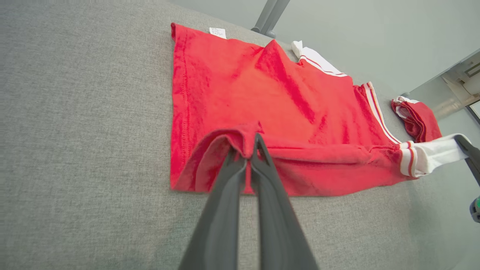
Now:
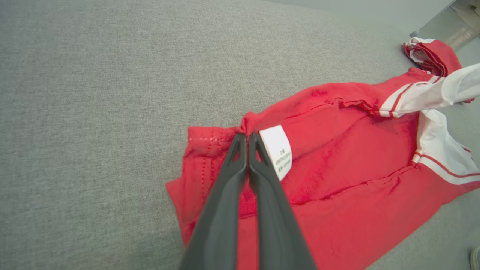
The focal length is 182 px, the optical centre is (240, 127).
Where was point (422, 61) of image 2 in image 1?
[405, 117]
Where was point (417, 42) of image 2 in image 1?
[403, 101]
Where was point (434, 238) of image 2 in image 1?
out of view
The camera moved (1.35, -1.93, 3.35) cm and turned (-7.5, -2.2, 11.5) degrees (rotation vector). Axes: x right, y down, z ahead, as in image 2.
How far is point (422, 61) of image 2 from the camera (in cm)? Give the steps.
In image 1: (405, 117)
Lens distortion: too large to triangulate
Depth ≈ 36.4 cm
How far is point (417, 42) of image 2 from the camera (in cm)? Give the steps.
In image 1: (403, 101)
Lens distortion: too large to triangulate
Depth ≈ 36.1 cm
